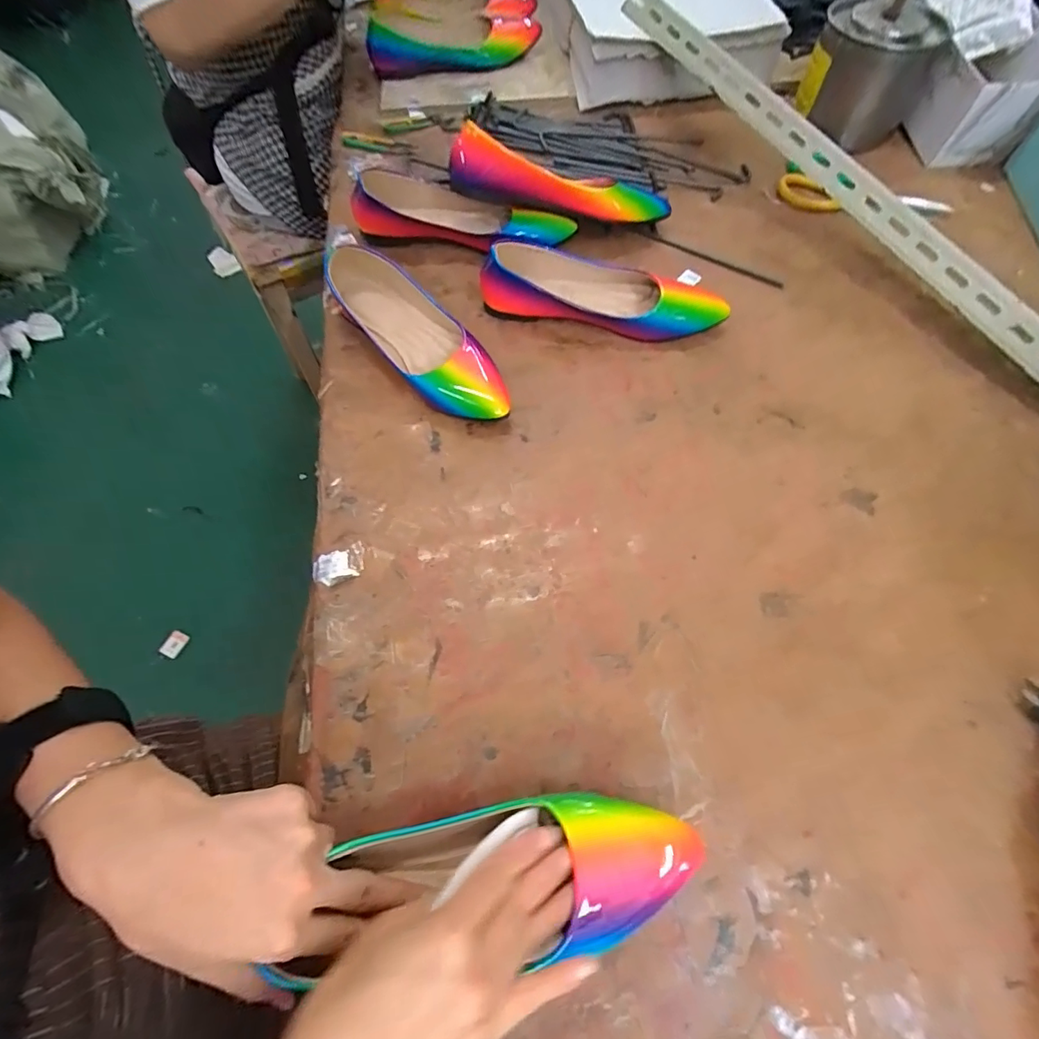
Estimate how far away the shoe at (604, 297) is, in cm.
53.3
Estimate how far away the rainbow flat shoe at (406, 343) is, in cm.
50.9
